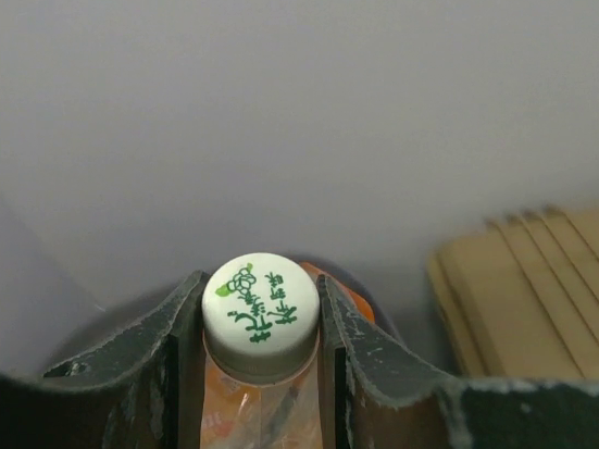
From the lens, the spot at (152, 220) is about 16.5 in away.
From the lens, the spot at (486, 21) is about 13.0 in away.
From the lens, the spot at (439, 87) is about 14.1 in away.
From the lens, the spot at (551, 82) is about 14.3 in away.
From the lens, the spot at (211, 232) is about 17.1 in away.
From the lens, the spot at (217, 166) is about 15.3 in away.
